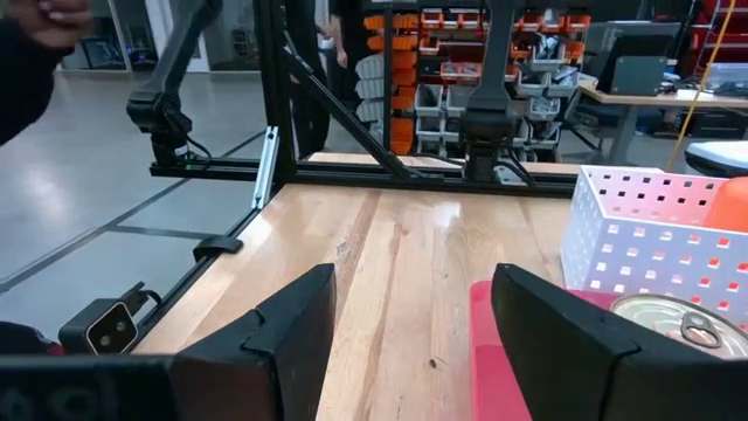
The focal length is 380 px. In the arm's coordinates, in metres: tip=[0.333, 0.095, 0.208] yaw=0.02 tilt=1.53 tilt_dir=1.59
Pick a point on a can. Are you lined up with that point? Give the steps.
Can: pixel (681, 321)
Where the gripper would land if it went straight down: below the picture
Error right in the picture ≈ 0.205 m
Error up in the picture ≈ 0.123 m
Picture right, in the arm's axes = (cos(yaw), sin(yaw)) = (cos(0.02), sin(0.02)) = (1.000, 0.020)
Picture up, in the arm's axes = (-sin(yaw), cos(yaw)) = (-0.020, 1.000)
Move = error right × picture right + error up × picture up = 0.205 × (1.000, 0.020) + 0.123 × (-0.020, 1.000) = (0.203, 0.127) m
Goal = tip + move = (0.333, 0.095) + (0.203, 0.127) = (0.536, 0.222) m
Length of the move = √(0.203² + 0.127²) = 0.239 m
Lined up (within 0.02 m)? 0.239 ≥ 0.02, so no
